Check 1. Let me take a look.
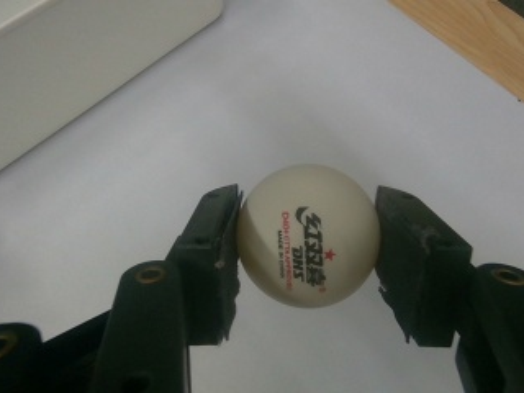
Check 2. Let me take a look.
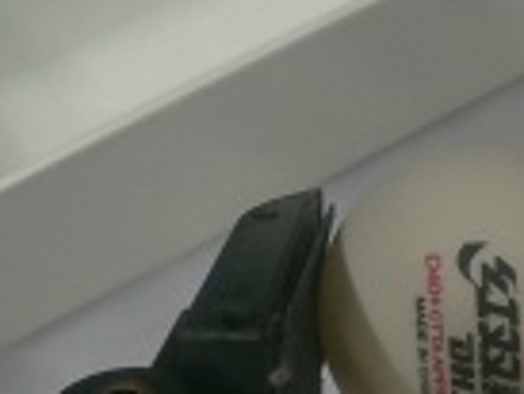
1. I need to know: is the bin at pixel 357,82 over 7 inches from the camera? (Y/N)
Y.
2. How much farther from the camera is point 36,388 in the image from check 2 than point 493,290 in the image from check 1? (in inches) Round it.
8 inches.
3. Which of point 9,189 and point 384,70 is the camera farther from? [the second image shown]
Point 384,70.
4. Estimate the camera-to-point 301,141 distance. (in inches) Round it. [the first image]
11 inches.
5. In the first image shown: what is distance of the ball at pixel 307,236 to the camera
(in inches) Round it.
3 inches.
